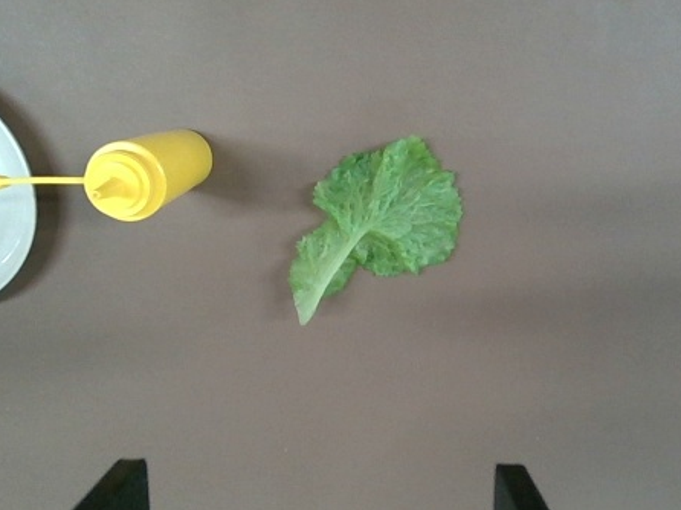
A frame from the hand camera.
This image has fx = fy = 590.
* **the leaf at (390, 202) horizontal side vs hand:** Right.
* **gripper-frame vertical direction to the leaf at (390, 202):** Up.
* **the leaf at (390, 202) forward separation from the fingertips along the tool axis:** 33 cm.
